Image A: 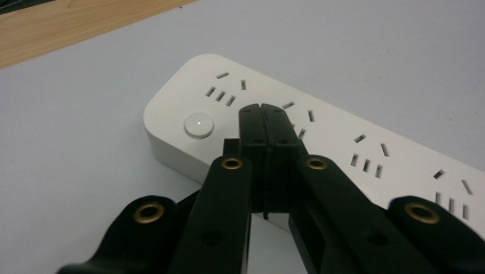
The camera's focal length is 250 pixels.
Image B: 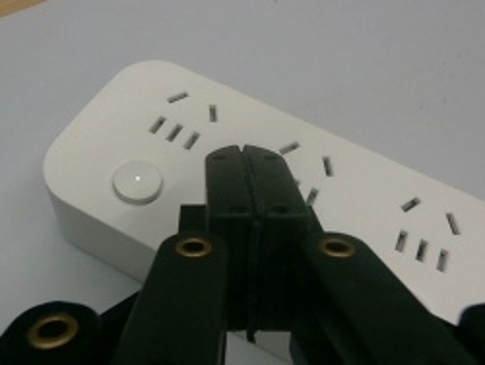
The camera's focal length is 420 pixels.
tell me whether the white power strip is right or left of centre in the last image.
right
